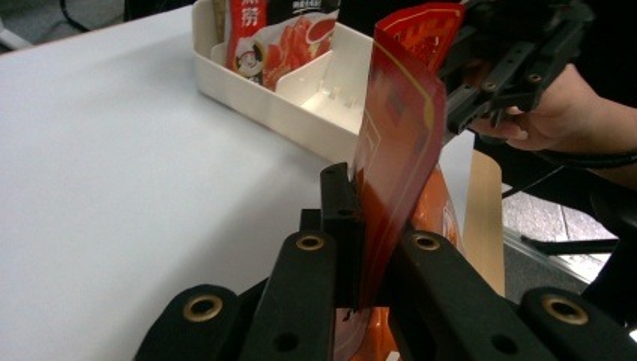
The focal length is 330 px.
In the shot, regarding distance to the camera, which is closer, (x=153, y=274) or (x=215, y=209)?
(x=153, y=274)

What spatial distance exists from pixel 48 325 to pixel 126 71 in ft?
0.938

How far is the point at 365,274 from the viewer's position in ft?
0.263

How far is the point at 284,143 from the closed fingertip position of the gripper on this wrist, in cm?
24.8

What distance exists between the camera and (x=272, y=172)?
318 mm

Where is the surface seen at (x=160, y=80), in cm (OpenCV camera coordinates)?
(-18.4, -11.6, 37.5)

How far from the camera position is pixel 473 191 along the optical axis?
16.08 inches

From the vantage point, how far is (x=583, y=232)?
153.8 centimetres

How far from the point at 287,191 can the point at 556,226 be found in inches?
66.41

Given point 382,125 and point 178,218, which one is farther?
point 178,218

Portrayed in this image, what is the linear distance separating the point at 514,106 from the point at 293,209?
7.29 inches

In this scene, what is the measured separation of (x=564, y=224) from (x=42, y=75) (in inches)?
75.60

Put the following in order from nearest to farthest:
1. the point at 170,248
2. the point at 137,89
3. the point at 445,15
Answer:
the point at 445,15 < the point at 170,248 < the point at 137,89

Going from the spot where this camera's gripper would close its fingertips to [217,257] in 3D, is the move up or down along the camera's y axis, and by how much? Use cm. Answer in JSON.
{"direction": "down", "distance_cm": 5.0}

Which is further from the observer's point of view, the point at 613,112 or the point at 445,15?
the point at 613,112

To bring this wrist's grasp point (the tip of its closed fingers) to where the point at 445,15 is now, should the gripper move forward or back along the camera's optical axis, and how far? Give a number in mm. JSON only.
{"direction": "forward", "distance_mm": 48}

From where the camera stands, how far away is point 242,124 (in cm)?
35.7

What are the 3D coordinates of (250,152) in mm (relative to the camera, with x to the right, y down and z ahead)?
(-69, -29, 330)

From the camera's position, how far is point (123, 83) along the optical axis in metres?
0.354

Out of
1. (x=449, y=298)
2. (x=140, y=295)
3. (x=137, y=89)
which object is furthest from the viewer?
(x=137, y=89)

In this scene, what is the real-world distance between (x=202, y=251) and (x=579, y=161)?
0.346 m

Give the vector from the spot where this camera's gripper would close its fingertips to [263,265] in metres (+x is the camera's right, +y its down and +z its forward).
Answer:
(-0.051, 0.057, 0.134)

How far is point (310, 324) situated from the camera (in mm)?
51

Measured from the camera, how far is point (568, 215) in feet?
5.266

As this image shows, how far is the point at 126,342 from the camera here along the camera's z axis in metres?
0.190

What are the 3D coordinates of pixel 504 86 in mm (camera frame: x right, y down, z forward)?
(103, -53, 180)

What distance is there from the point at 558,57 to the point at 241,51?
0.883ft
